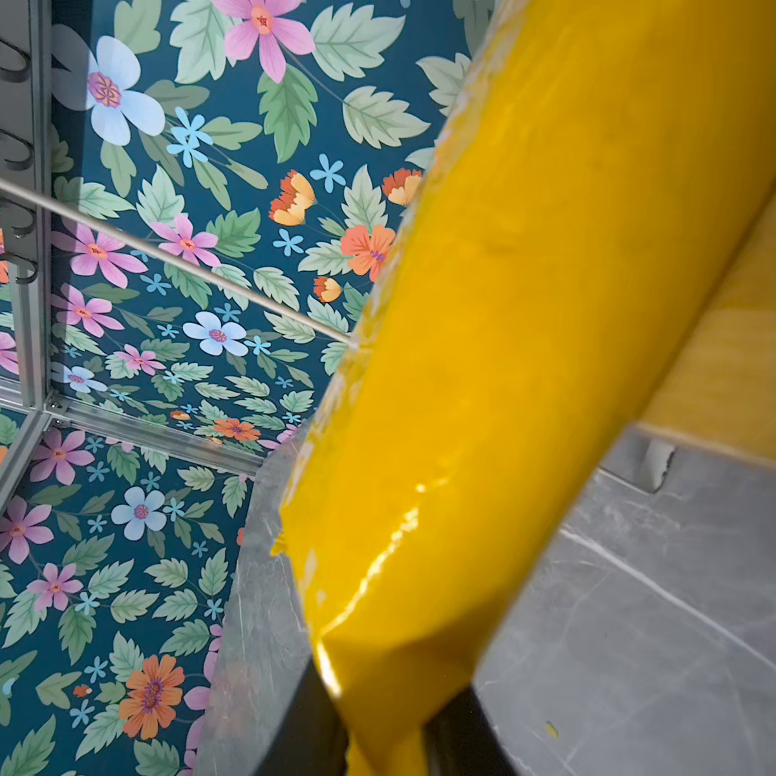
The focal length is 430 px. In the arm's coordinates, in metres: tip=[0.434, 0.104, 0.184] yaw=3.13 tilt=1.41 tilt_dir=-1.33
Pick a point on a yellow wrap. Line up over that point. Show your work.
Yellow wrap: at (629, 122)
Spot straight below the gripper: (765, 710)
Error right in the picture ≈ 0.090 m (measured in the arm's xy plane; from this camera angle, the point appears left of the landing spot)
Error up in the picture ≈ 0.027 m
Picture right, in the arm's axes = (cos(yaw), sin(yaw)) = (cos(3.13), sin(3.13)) = (-1.000, 0.012)
Picture up, in the arm's axes = (-sin(yaw), cos(yaw)) = (-0.012, -1.000)
Move = error right · picture right + error up · picture up = 0.090 · (-1.000, 0.012) + 0.027 · (-0.012, -1.000) = (-0.090, -0.026) m
New position = tip + move = (0.434, 0.104) + (-0.090, -0.026) = (0.344, 0.078) m
Length of the move = √((-0.090)² + (-0.026)²) = 0.094 m
Lined up to begin with (within 0.02 m)? 0.094 ≥ 0.02, so no
